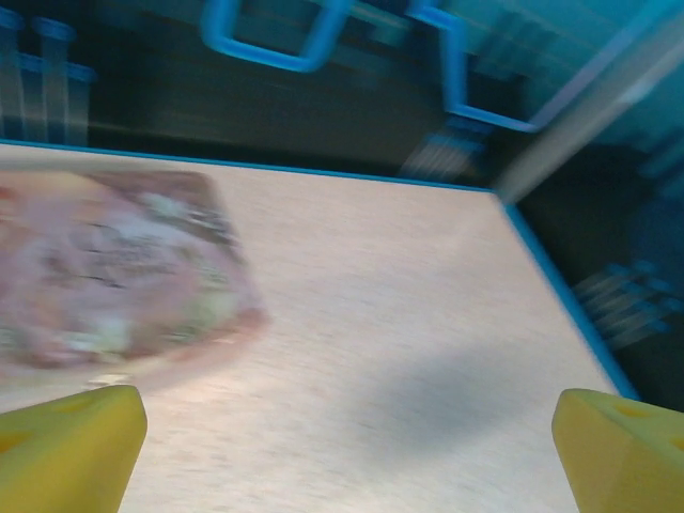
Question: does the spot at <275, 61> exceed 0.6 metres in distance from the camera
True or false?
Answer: False.

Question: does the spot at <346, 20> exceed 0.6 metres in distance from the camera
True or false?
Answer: False.

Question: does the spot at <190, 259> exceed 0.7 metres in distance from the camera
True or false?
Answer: False.

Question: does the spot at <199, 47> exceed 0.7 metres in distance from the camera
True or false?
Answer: False.

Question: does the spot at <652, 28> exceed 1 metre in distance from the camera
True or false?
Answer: False.

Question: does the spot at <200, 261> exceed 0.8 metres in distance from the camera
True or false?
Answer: False.

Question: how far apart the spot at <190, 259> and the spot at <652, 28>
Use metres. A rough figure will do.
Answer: About 0.77 metres.

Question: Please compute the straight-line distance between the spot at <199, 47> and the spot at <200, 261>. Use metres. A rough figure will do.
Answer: About 0.24 metres.

